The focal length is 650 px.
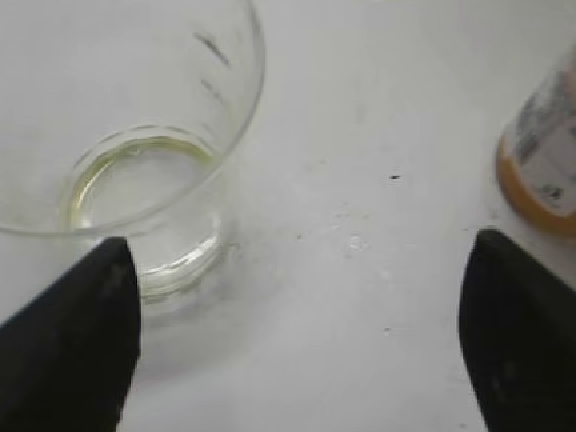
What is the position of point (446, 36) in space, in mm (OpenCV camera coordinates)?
(59, -67, 239)

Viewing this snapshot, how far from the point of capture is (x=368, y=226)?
217mm

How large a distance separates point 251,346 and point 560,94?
0.380ft

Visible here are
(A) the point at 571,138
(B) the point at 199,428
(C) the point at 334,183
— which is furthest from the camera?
(C) the point at 334,183

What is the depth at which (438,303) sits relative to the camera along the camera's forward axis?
21.0cm

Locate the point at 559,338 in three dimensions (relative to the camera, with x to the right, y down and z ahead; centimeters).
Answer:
(3.6, 1.6, 8.7)

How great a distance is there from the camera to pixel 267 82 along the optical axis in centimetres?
23.4

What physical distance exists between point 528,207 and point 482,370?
10.7cm

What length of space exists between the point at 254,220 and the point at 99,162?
56mm

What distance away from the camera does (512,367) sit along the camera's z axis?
0.103m

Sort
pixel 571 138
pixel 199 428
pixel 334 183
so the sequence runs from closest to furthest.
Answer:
pixel 571 138
pixel 199 428
pixel 334 183

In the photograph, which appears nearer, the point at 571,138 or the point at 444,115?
the point at 571,138

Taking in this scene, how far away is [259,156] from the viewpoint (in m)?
0.225

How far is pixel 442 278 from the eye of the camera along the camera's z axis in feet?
0.696

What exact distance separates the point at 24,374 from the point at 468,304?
76 millimetres

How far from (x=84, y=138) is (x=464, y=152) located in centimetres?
13.0

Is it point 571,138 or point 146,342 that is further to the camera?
point 146,342

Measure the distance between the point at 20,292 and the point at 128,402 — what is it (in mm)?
49

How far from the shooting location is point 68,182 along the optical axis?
219 millimetres

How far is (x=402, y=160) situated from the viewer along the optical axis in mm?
224

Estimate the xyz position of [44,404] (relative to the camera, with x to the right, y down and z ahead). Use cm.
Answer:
(-2.8, 2.2, 8.1)

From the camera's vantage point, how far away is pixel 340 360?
0.205 m

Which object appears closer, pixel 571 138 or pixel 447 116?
pixel 571 138
